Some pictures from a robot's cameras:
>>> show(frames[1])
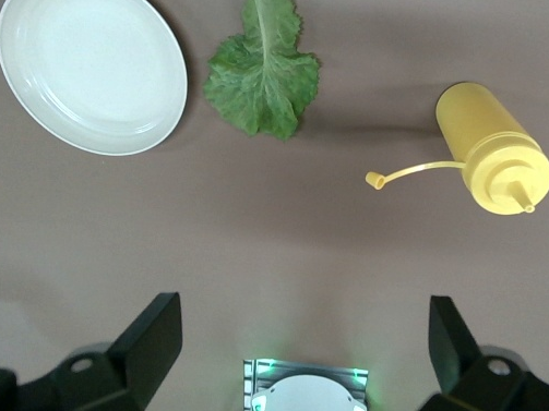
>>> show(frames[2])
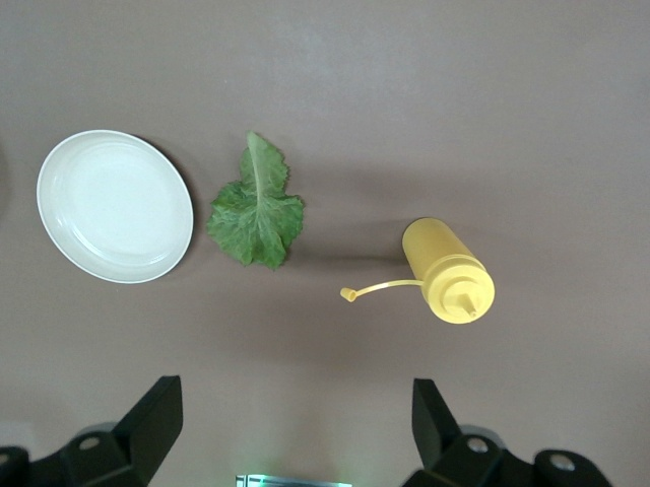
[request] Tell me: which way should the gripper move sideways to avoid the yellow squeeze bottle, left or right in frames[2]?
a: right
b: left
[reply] b
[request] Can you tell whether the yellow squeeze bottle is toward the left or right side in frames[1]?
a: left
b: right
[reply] b
